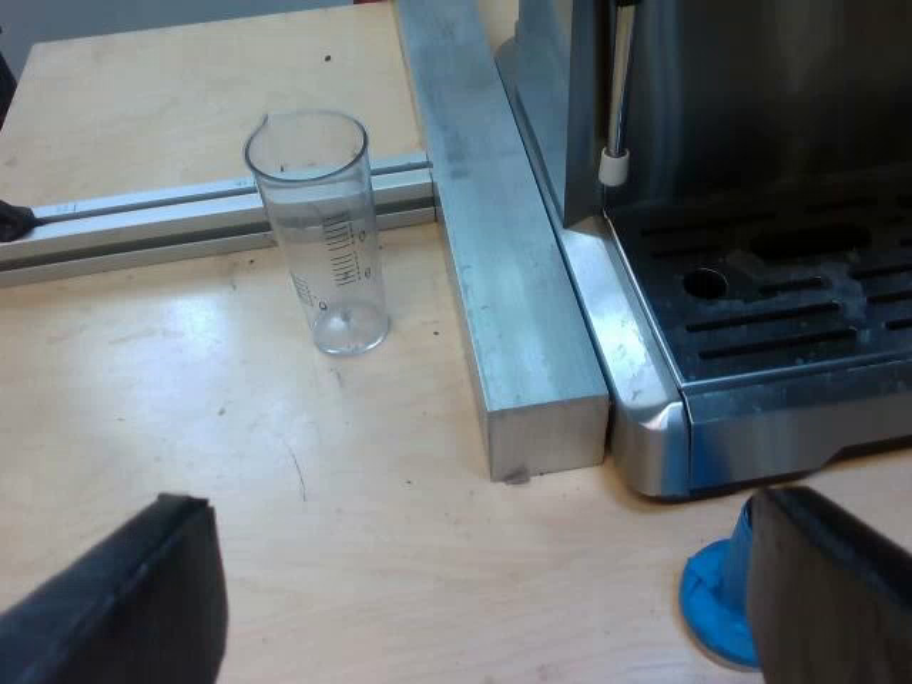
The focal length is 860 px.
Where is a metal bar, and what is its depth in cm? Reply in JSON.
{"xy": [492, 257], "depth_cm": 40.7}
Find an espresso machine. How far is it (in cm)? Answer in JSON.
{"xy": [741, 114], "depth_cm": 38.8}
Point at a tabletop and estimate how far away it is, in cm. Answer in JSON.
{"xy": [141, 426], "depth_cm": 41.7}
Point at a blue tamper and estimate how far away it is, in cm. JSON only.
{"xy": [717, 594], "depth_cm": 32.1}
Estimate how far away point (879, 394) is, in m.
0.341
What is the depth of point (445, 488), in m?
0.383
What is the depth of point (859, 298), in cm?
36.8
